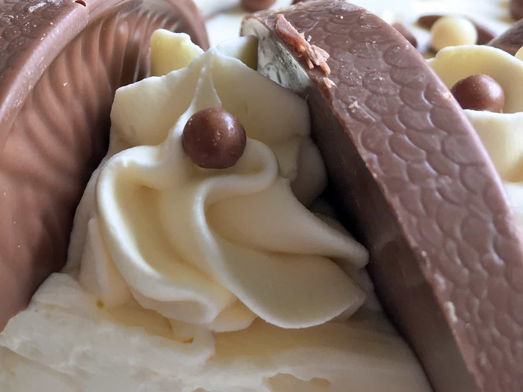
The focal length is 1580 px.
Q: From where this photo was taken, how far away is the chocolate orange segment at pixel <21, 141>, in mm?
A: 190mm.
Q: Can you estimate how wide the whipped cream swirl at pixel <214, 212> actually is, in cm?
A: 3.5cm.
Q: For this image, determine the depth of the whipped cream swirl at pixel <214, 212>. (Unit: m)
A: 0.192m.
